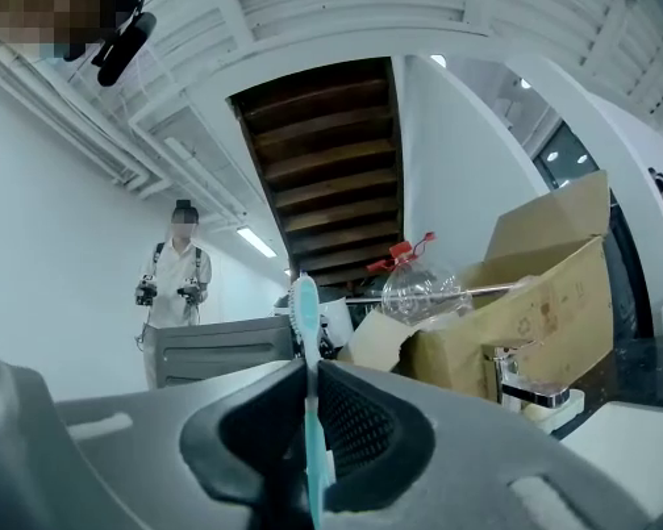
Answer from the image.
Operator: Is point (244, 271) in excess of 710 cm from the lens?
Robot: Nope.
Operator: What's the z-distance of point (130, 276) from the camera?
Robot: 132 cm.
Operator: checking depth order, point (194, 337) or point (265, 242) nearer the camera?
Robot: Point (194, 337).
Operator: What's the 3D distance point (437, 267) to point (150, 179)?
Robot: 236 cm.
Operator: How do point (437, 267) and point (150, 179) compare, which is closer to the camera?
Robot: Point (437, 267).
